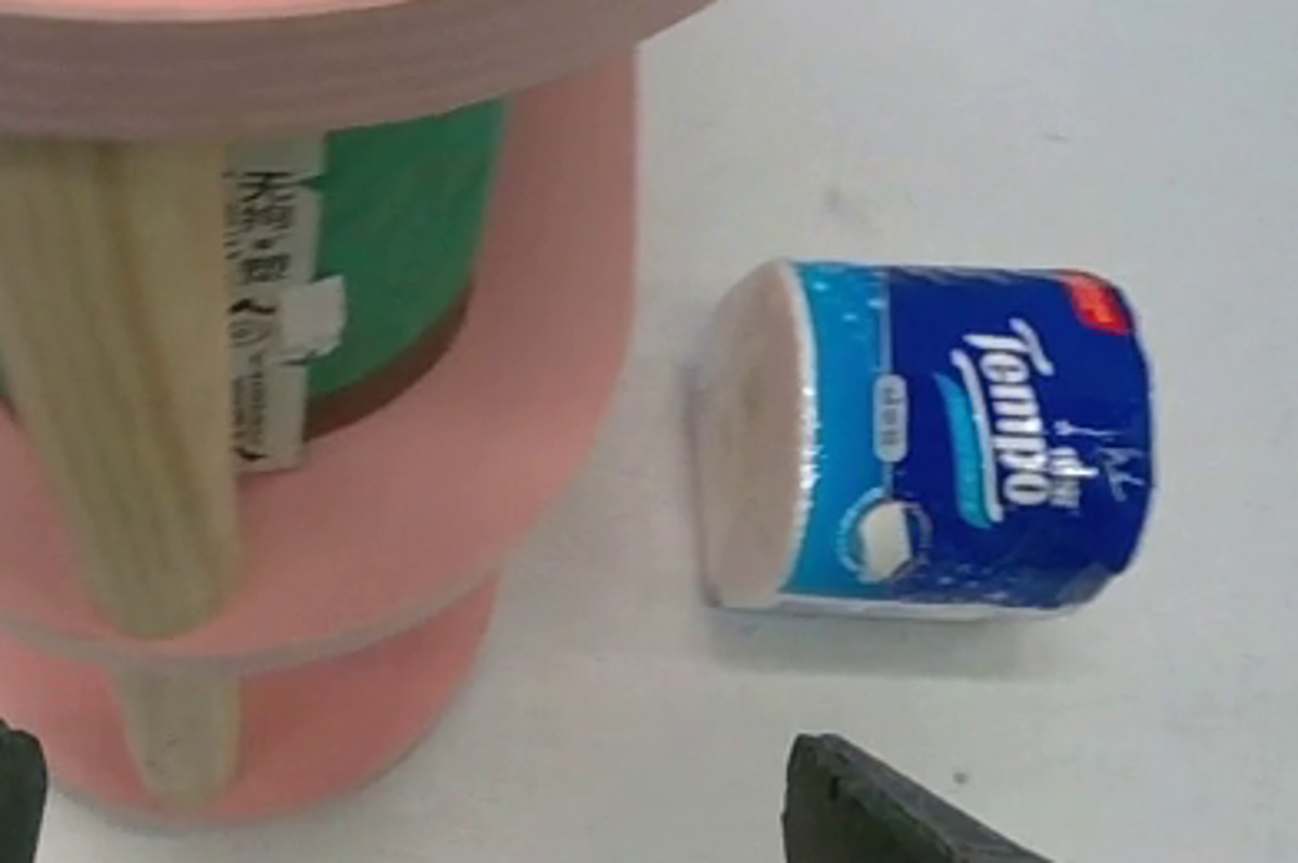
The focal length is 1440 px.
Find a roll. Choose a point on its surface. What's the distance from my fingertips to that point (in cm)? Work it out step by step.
Where the fingertips would meet: at (403, 763), depth ≈ 14.9 cm
Roll: at (924, 399), depth ≈ 40.5 cm
Ahead = object depth − fingertip depth = 40.5 − 14.9 = 25.6 cm
Right of the fingertips ≈ 13.8 cm
Down from the fingertips ≈ -7.3 cm
Total distance = √(ahead² + right² + down²) = √(25.6² + 13.8² + (-7.3)²) = 30.0 cm
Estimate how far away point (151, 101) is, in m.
0.12
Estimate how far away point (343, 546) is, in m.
0.27
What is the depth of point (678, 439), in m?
0.51
